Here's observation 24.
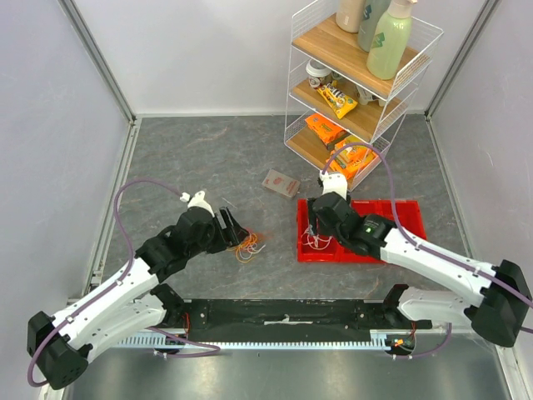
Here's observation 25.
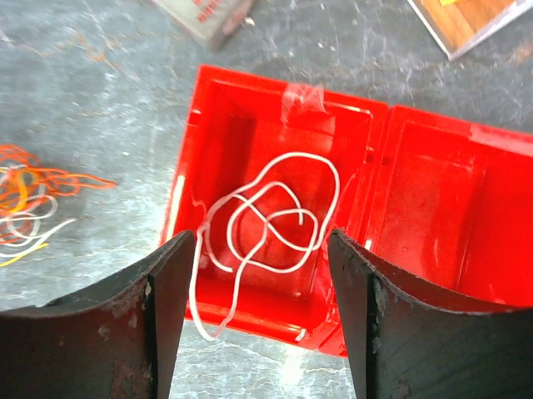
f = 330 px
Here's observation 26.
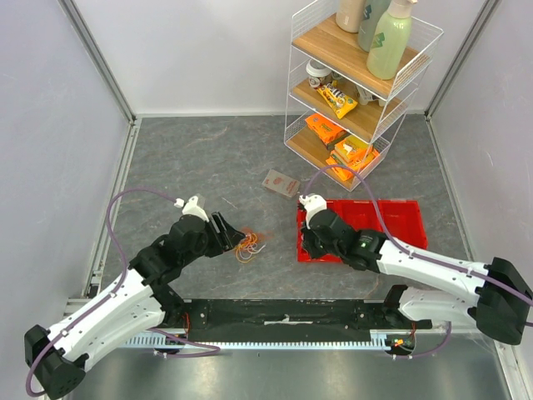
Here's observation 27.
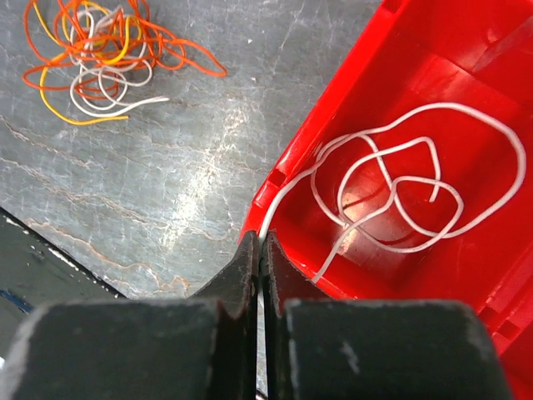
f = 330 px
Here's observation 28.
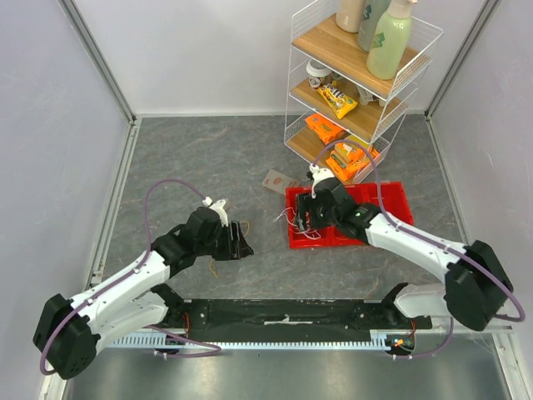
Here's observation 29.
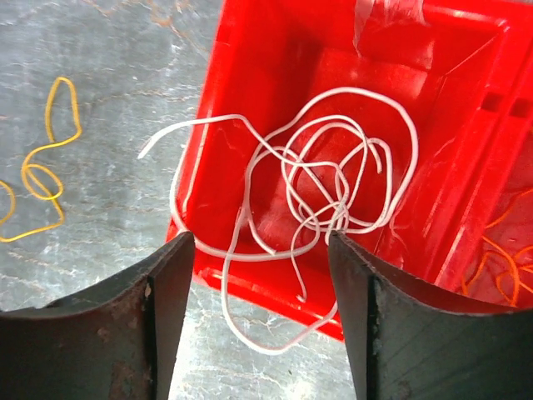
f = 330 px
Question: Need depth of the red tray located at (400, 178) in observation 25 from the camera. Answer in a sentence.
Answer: The depth of the red tray located at (400, 178) in observation 25 is 26.9cm.

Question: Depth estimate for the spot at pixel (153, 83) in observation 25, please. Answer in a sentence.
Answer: The spot at pixel (153, 83) in observation 25 has a depth from the camera of 27.9cm.

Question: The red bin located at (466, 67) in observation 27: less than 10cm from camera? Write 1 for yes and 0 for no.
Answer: 0

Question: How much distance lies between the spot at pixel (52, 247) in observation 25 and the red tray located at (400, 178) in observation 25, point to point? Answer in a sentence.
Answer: Measured point to point, the spot at pixel (52, 247) in observation 25 and the red tray located at (400, 178) in observation 25 are 30.7cm apart.

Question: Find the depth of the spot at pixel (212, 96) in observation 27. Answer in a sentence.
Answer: The spot at pixel (212, 96) in observation 27 is at a depth of 23.2cm.

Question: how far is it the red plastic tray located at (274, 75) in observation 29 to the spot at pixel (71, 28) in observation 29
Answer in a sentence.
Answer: Taking depth into account, the red plastic tray located at (274, 75) in observation 29 and the spot at pixel (71, 28) in observation 29 are 17.2cm apart.

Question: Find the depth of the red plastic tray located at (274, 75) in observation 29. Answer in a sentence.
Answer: The red plastic tray located at (274, 75) in observation 29 appears at a camera distance of 19.7cm.

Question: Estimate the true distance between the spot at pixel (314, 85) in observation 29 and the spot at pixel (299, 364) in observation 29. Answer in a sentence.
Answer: Measured in 3D, the distance from the spot at pixel (314, 85) in observation 29 to the spot at pixel (299, 364) in observation 29 is 19.9cm.

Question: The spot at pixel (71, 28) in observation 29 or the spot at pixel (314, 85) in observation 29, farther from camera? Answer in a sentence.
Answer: Of the spot at pixel (71, 28) in observation 29 and the spot at pixel (314, 85) in observation 29, the camera is farther from the spot at pixel (71, 28) in observation 29.

